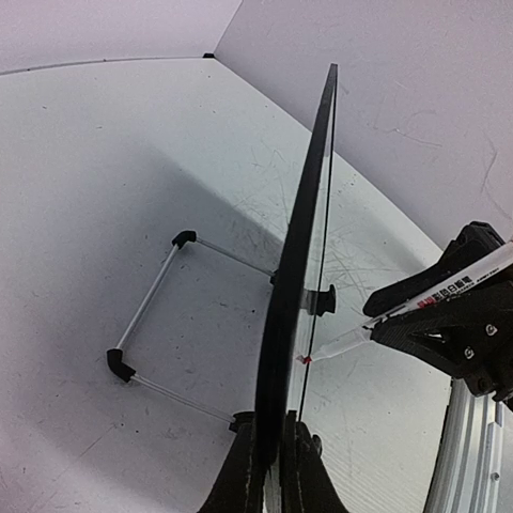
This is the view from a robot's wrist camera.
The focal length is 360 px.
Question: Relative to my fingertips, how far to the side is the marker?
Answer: From here, 4.4 in right.

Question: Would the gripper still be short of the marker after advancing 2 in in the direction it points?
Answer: yes

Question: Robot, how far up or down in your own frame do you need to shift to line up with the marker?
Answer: Looks like 0.8 in up.

